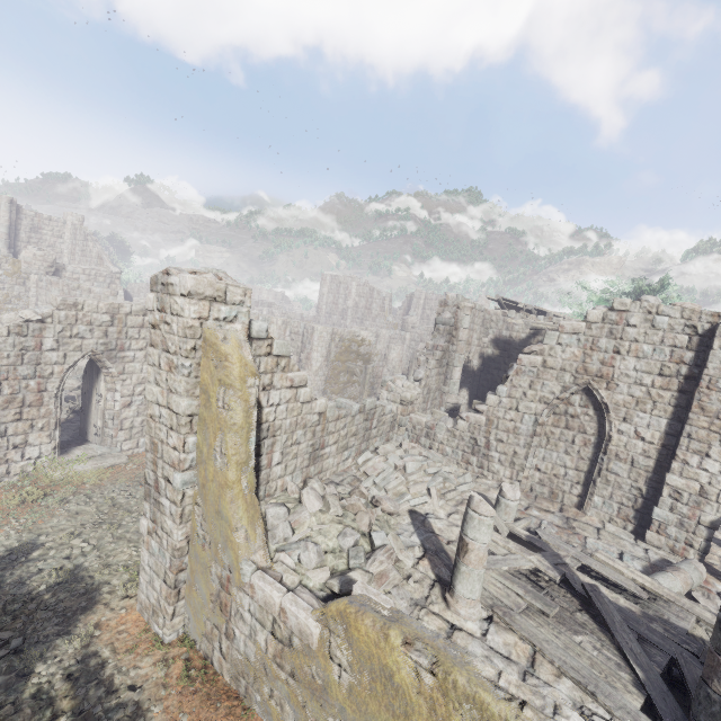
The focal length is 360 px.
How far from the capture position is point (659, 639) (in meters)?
6.68

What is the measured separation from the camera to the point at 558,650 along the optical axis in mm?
6305

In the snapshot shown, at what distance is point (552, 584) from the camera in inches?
312

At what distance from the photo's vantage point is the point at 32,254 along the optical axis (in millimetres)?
26328

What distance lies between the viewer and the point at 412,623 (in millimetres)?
4902

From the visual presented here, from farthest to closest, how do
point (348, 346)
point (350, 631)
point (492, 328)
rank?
1. point (348, 346)
2. point (492, 328)
3. point (350, 631)

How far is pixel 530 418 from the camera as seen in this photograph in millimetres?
12578

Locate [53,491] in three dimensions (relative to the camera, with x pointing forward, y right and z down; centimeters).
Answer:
(1184, -1009, 431)

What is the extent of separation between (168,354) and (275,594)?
15.0 ft

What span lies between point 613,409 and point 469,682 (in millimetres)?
10081

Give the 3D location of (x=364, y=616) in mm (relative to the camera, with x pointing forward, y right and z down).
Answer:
(4844, 53, 3444)

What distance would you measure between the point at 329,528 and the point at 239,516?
7.83 ft

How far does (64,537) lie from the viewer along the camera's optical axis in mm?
9852

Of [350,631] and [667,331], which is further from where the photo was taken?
[667,331]

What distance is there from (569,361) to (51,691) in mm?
14607

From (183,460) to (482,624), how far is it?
252 inches

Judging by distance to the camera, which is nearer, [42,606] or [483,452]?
[42,606]

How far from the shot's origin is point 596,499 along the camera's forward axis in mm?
11477

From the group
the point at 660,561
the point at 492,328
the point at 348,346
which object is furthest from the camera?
the point at 348,346

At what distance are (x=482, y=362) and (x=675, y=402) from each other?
1272 cm

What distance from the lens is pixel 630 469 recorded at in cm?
1104

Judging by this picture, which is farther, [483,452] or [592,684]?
[483,452]

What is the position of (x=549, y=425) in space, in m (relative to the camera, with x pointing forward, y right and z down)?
(12.45, 6.52, 2.24)
